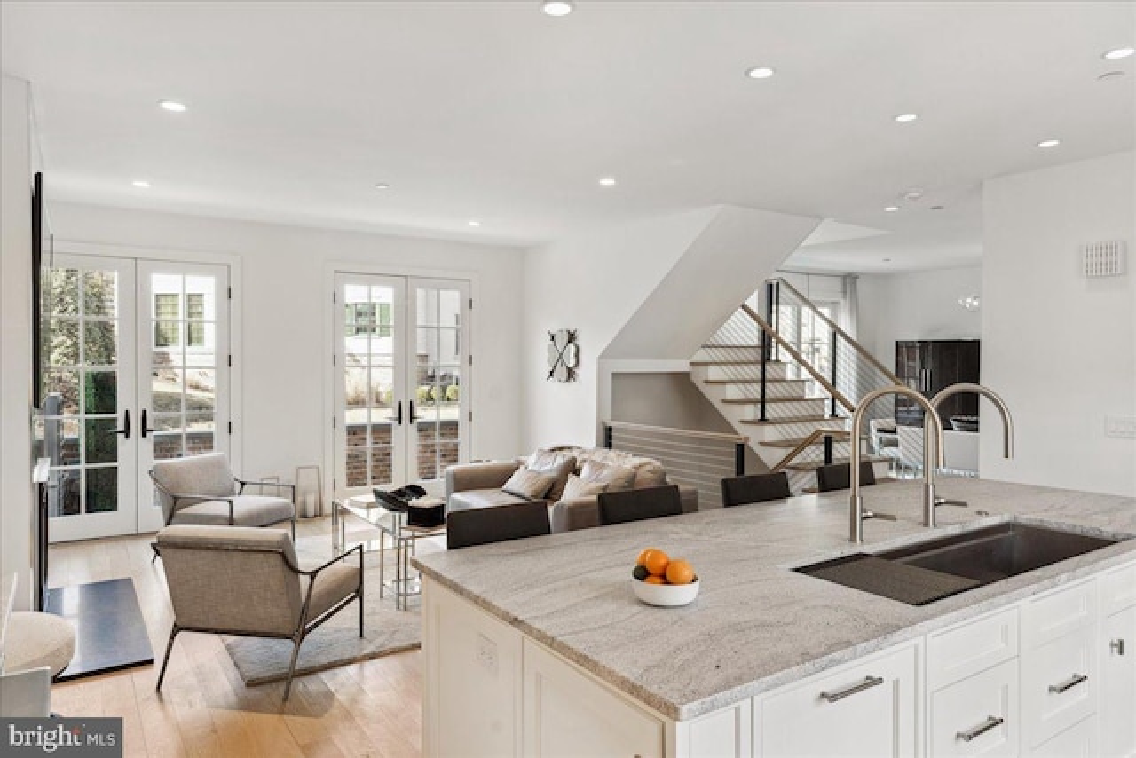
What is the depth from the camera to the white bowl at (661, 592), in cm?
176.2
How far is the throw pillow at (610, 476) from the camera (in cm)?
466.4
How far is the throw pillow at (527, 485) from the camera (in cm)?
545.7
